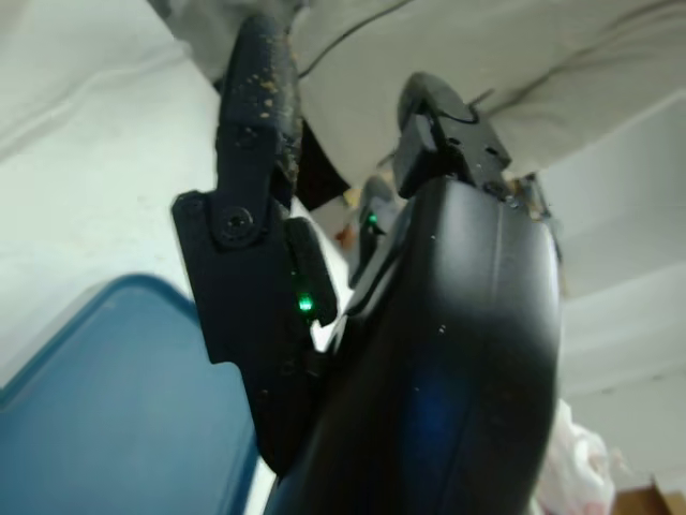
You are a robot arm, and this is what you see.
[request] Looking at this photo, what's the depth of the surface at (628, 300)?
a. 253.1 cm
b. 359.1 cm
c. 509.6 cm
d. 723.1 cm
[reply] a
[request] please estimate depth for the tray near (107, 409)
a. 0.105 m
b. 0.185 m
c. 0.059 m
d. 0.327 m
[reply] b
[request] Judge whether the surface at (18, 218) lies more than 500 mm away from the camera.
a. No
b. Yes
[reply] a
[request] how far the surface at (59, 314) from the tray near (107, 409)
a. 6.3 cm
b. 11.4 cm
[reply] a
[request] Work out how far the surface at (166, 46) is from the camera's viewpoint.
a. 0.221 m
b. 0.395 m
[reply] b
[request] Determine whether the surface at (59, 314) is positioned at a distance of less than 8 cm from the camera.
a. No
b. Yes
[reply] a
